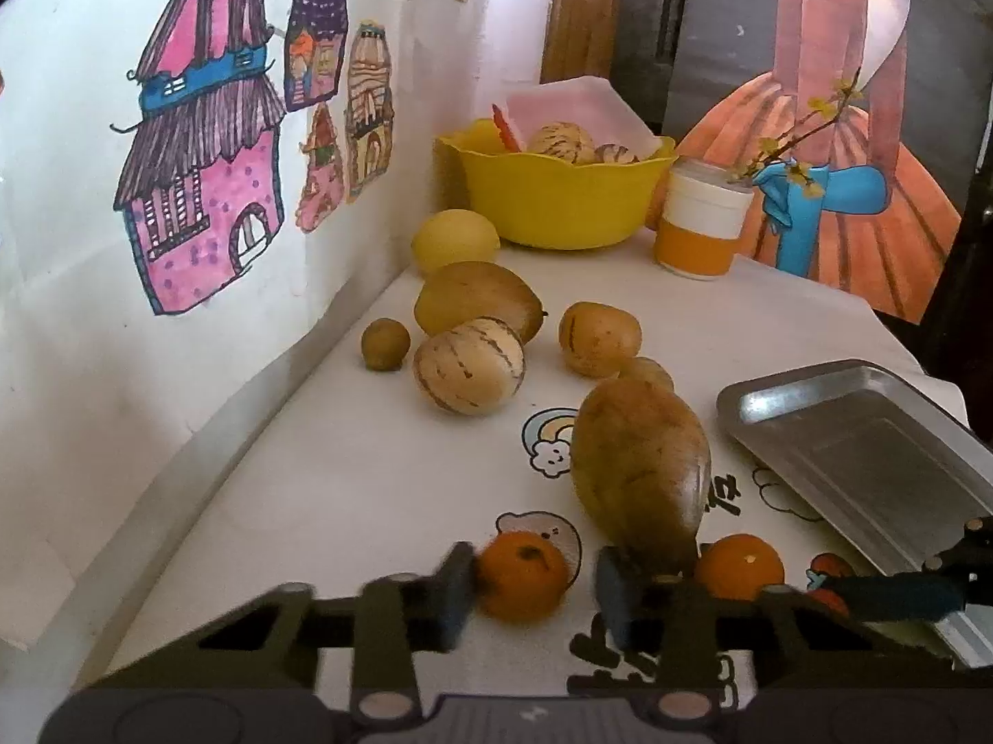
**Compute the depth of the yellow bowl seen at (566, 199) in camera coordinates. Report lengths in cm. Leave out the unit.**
37.2

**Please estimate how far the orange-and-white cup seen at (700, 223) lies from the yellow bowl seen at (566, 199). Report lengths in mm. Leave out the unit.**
128

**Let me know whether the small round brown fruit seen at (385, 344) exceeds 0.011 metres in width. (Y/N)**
Y

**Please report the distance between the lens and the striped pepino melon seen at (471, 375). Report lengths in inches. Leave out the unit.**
8.4

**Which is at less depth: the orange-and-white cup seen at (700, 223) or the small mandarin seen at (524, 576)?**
small mandarin

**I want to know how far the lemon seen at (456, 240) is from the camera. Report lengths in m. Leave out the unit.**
0.332

